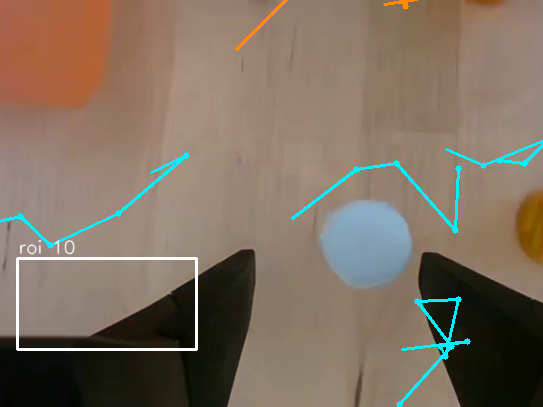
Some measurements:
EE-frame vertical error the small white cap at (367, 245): Up 0.8 centimeters
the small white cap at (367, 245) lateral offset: Right 0.8 centimeters
